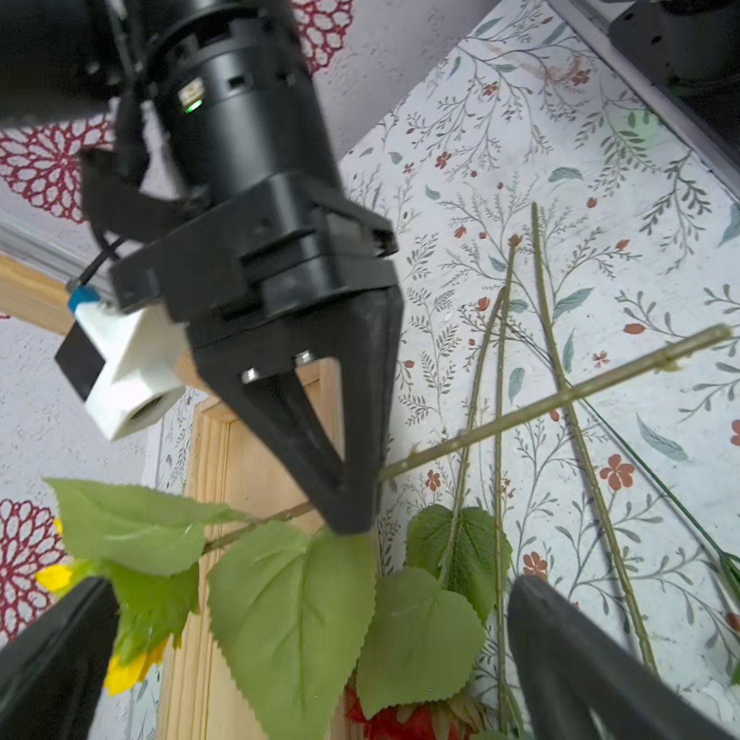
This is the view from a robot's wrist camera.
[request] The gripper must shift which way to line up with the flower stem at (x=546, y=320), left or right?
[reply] From the hand's current position, the flower stem at (x=546, y=320) is to the right.
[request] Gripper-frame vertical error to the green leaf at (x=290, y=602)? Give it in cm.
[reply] The TCP, moving up or down in the gripper's frame to center on the green leaf at (x=290, y=602), needs to go 5.6 centimeters down.
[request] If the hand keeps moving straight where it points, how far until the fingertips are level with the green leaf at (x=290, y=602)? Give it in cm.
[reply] The fingertips would draw even with the green leaf at (x=290, y=602) after a forward move of 3.8 centimeters.
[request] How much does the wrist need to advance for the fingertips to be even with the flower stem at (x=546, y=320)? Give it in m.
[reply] Looking down the gripper's axis, the fingertips are behind the flower stem at (x=546, y=320) by 0.228 meters.
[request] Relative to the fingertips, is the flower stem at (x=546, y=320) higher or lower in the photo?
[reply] In the photo, the flower stem at (x=546, y=320) appears higher than the fingertips.
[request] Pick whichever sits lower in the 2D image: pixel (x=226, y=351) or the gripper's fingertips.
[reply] In the 2D image, the gripper's fingertips appear lower than pixel (x=226, y=351).
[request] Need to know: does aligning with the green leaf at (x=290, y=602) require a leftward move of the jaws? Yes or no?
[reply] Yes
